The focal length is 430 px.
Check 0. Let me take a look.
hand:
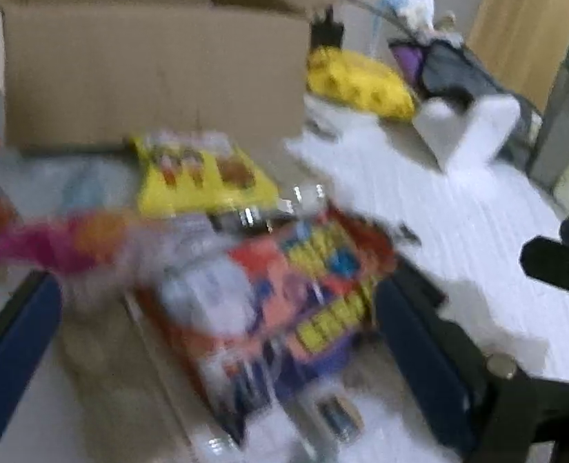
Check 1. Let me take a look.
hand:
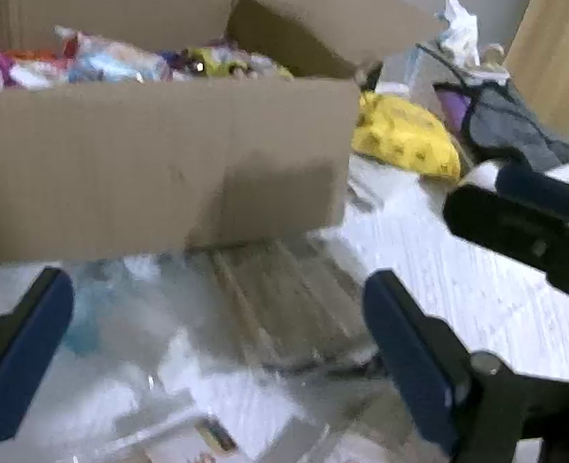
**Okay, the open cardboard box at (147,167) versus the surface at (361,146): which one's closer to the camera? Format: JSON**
{"value": "open cardboard box at (147,167)"}

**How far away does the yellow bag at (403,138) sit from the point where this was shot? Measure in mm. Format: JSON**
{"value_mm": 394}

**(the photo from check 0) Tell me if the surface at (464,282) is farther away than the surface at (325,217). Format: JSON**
{"value": true}

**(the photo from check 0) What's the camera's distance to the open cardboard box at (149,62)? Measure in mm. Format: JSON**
{"value_mm": 287}

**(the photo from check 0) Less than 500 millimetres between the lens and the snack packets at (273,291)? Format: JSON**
{"value": true}

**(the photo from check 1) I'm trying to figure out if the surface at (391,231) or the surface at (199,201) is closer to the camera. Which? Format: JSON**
{"value": "surface at (199,201)"}

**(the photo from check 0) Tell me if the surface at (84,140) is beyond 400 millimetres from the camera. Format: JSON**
{"value": false}

